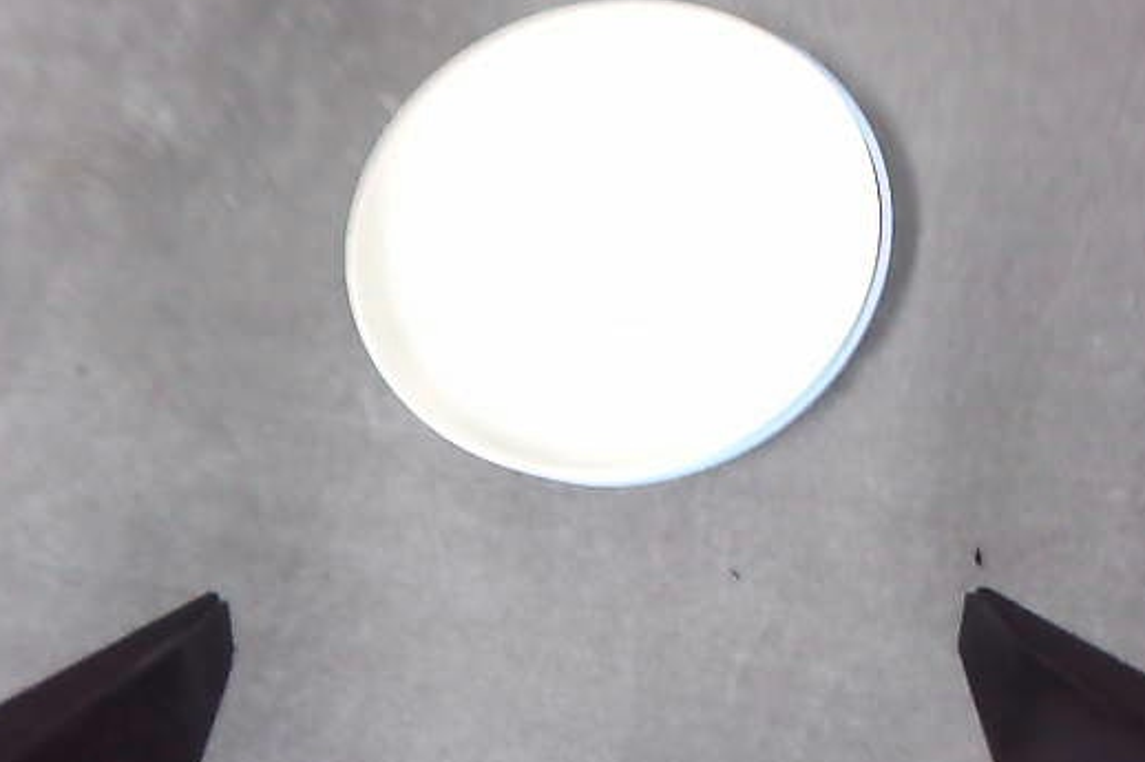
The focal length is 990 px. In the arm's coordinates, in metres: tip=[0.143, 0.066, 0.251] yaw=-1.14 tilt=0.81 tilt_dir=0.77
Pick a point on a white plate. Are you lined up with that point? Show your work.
White plate: pixel (617, 235)
Spot straight below the gripper: (820, 730)
Error right in the picture ≈ -0.067 m
Error up in the picture ≈ 0.192 m
Picture right, in the arm's axes = (cos(yaw), sin(yaw)) = (cos(-1.14), sin(-1.14)) = (0.418, -0.909)
Picture up, in the arm's axes = (-sin(yaw), cos(yaw)) = (0.909, 0.418)
Move = error right × picture right + error up × picture up = -0.067 × (0.418, -0.909) + 0.192 × (0.909, 0.418) = (0.147, 0.141) m
Target = tip + move = (0.143, 0.066) + (0.147, 0.141) = (0.290, 0.207) m
Length of the move = √(0.147² + 0.141²) = 0.204 m
Lined up (within 0.02 m)? 0.204 ≥ 0.02, so no
